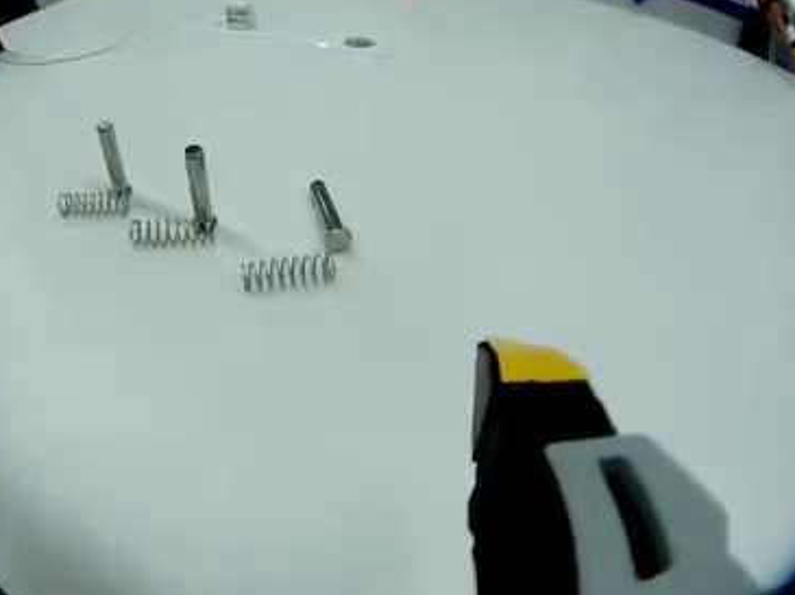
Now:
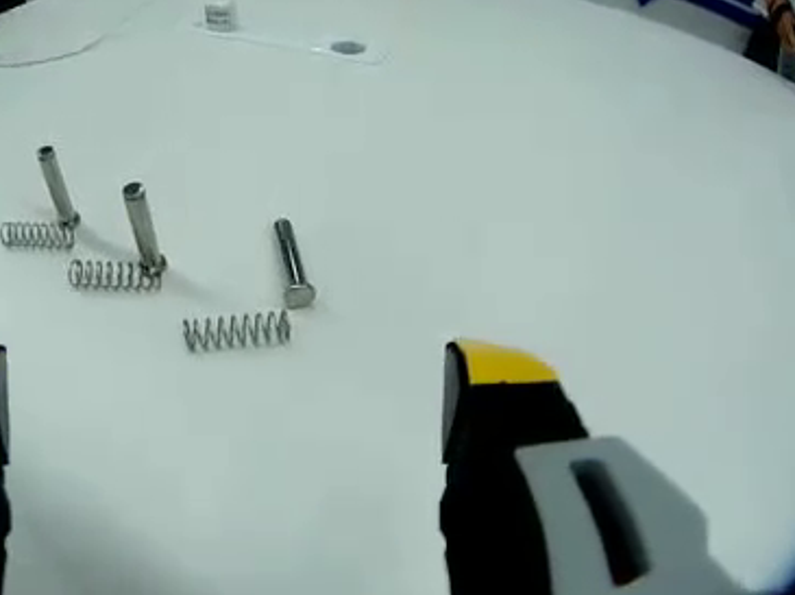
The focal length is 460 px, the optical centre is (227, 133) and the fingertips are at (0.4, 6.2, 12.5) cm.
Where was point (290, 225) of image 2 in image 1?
[324, 186]
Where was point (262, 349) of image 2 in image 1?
[309, 290]
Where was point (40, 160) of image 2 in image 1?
[98, 134]
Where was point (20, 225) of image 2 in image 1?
[77, 195]
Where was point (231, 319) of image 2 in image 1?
[283, 261]
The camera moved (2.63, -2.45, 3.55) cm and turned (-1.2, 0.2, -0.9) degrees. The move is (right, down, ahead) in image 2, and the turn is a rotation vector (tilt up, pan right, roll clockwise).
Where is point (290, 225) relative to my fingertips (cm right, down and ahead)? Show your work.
Same point in image 1: (324, 186)
Lens distortion: small
Without the rotation = (324, 186) rotated by (1.2, -0.2, 0.9) degrees = (321, 178)
Shift in y = 178 - 225 = -47 px
Pixels from centre = 178 - 133 = 45 px
Depth = (focal length * move down - pixels from centre * move ahead) / shift = (460 * (-2.45) - 45 * 3.55) / (-47) = (-1127 - 159.75) / (-47) = -1286.75 / (-47) = 27.4 cm
Right of the camera = (x - centre x) * depth / focal length = (290 - 227) * 27.4 / 460 = 3.8 cm
Down from the camera = (y - centre y) * depth / focal length = (225 - 133) * 27.4 / 460 = 5.5 cm
Offset = (right, down, depth) - fingertips = (3.8, 5.5, 27.4) - (0.4, 6.2, 12.5) = (3.4, -0.7, 14.9) cm
Is that point where the fingertips would close? no
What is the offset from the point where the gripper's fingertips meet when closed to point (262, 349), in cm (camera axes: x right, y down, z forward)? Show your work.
Same point in image 1: (309, 290)
Lens distortion: too large to triangulate
Estimated depth: about 20.4 cm
Right of the camera: about 1.7 cm
Down from the camera: about 10.4 cm
Offset = (right, down, depth) - fingertips = (1.7, 10.4, 20.4) - (0.4, 6.2, 12.5) = (1.3, 4.2, 7.9) cm
Is that point where the fingertips would close? no
